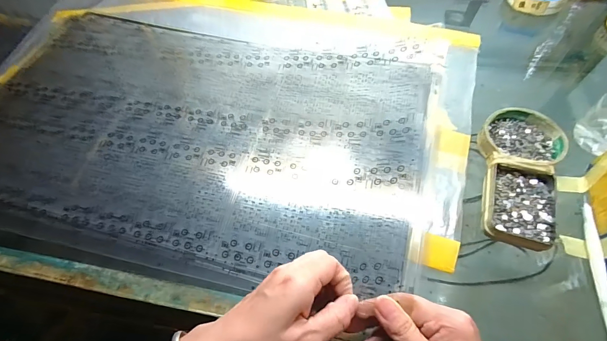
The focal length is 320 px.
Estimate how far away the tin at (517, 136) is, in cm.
35.7
